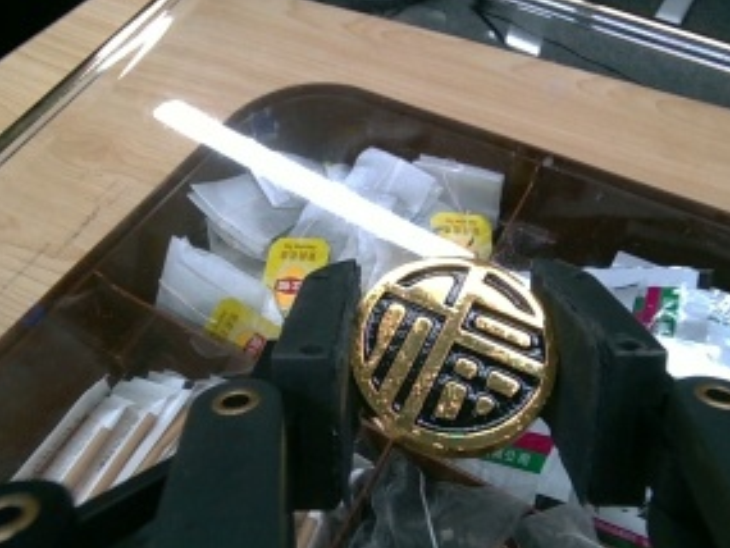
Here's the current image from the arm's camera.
1. the depth at the spot at pixel (334, 306)? [centimetres] Just the number.
8.5
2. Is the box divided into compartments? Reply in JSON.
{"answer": "yes"}
3. Is the spot at pixel (605, 208) set back farther from the camera than the round black-and-gold knob seen at (454, 354)? (yes/no)
yes
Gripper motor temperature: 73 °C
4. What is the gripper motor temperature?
73 °C
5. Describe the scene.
A black two-fingered gripper is around a round gold and black piece with a raised character on it. Beyond it is a dark brown divided box holding tea bags with yellow tags, thin wrapped sticks and other packets. The box is on a light wood-grain surface.
6. If I'm looking through this camera, how far away is the spot at pixel (121, 234)? [centimetres] Just the number.
21.3
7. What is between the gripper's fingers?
A round gold and black knob
